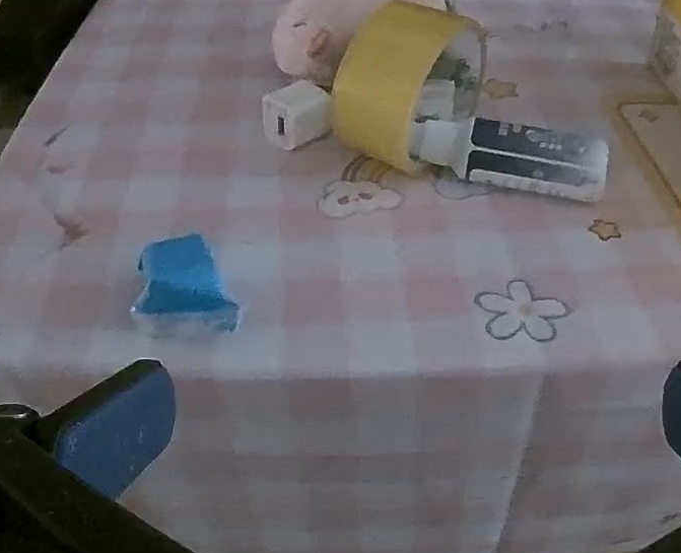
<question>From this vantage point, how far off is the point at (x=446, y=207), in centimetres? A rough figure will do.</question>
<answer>The depth is 37 centimetres.</answer>
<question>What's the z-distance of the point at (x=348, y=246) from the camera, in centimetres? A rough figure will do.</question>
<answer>About 35 centimetres from the camera.</answer>
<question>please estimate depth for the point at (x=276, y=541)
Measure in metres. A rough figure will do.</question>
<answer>The depth is 0.37 metres.</answer>
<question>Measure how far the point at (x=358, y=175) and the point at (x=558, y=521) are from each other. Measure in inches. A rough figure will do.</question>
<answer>About 8 inches, straight-line.</answer>
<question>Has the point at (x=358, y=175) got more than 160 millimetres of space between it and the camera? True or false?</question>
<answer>true</answer>
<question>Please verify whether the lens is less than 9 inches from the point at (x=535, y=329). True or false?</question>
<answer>false</answer>
